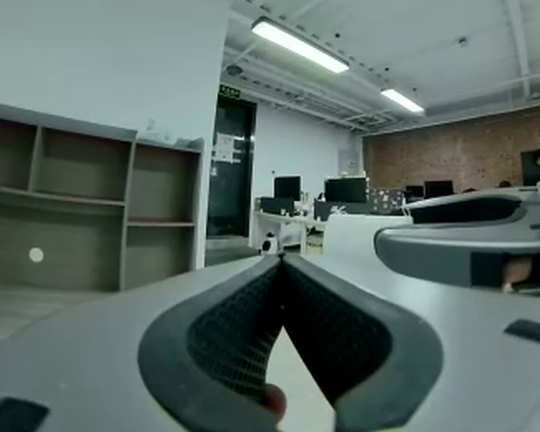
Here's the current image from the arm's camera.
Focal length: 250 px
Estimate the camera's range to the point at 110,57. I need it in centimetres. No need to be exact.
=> I'd say 74 cm.
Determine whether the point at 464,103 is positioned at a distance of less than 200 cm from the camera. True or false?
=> false
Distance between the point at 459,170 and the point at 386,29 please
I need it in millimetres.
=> ~3348 mm
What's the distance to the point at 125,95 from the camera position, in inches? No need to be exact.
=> I'd estimate 32 in.
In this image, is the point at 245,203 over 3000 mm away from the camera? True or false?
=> true
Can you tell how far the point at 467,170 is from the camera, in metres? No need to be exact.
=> The depth is 3.96 m.
